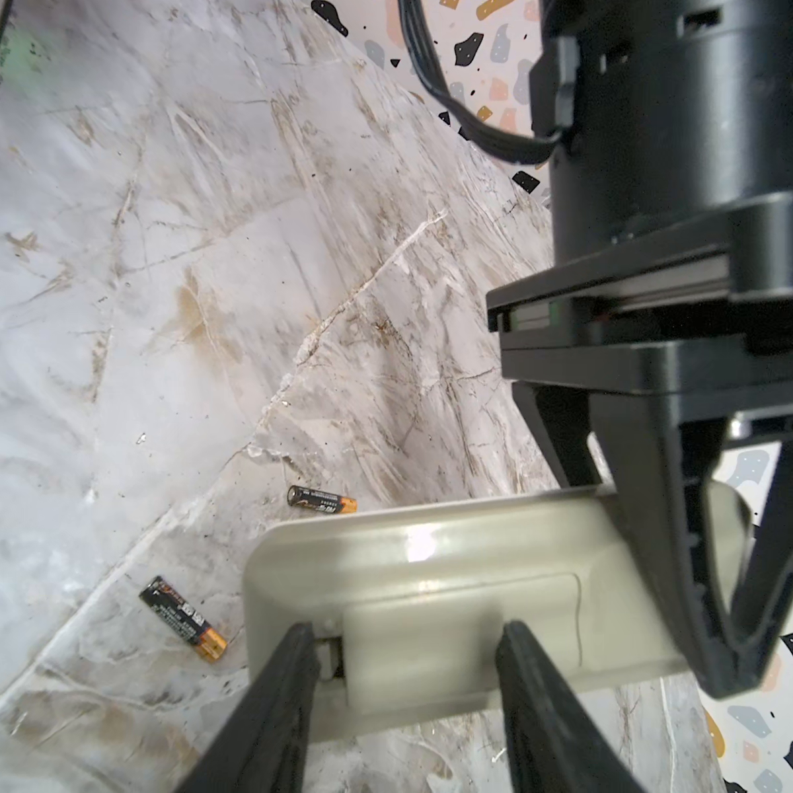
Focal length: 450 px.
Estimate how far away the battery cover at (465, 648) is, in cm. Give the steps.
True size: about 5.5 cm
Edge pixels: (343, 667), (577, 632)
Apparent size = sqrt((577 - 343)^2 + (667 - 632)^2) = 237 px
Depth = focal length * true size / apparent size = 450 * 5.5 / 237 = 10.4 cm
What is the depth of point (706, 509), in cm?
9.1
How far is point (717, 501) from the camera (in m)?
0.113
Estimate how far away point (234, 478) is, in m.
0.237
